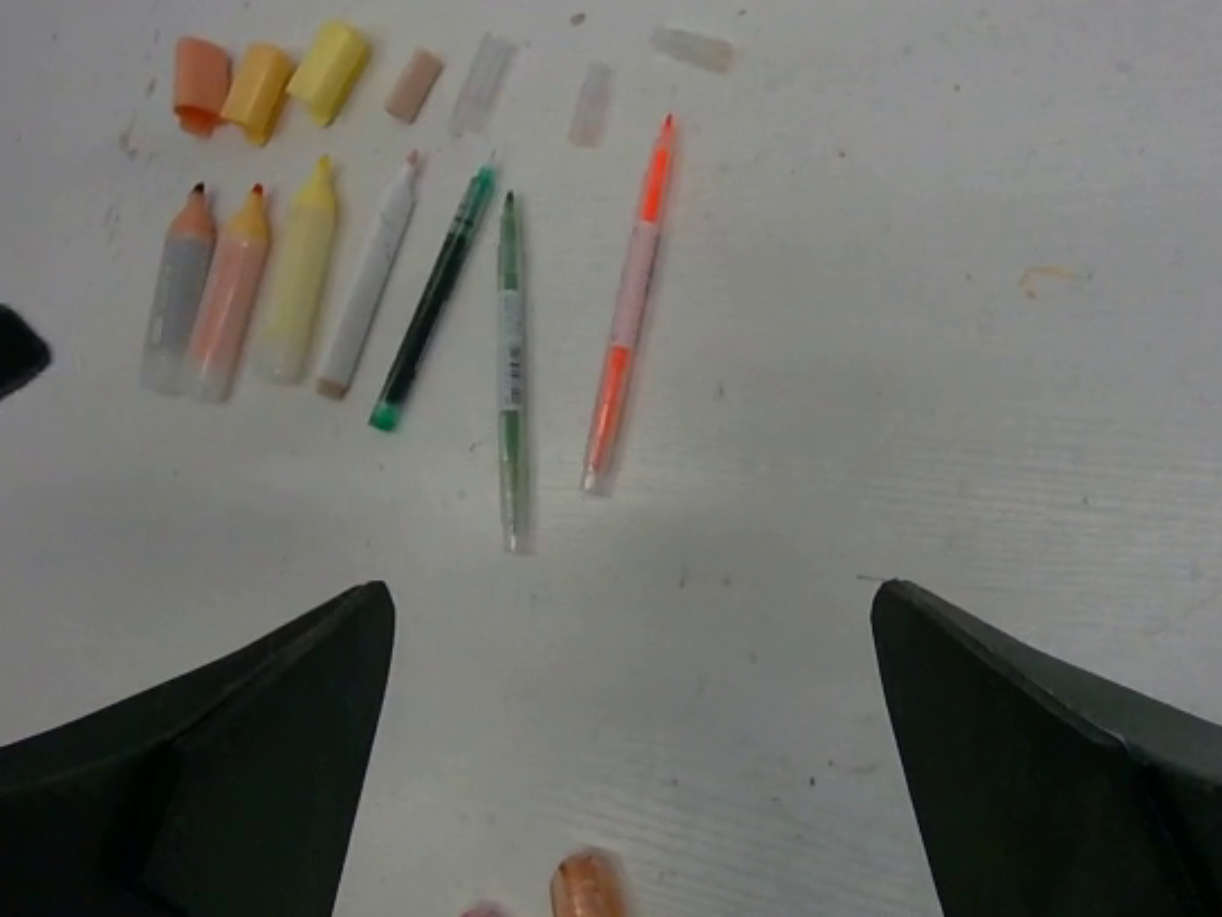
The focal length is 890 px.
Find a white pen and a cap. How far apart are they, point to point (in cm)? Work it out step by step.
White pen: pixel (393, 214), depth ≈ 37.0 cm
Cap: pixel (323, 79), depth ≈ 39.1 cm
Offset across the image ≈ 7.6 cm
Depth offset = 39.1 - 37.0 = 2.1 cm
Straight-line distance = √(offset across the image² + depth offset²) = √(7.6² + 2.1²) = 7.9 cm
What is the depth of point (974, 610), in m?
0.267
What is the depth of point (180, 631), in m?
0.389
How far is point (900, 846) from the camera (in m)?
0.263
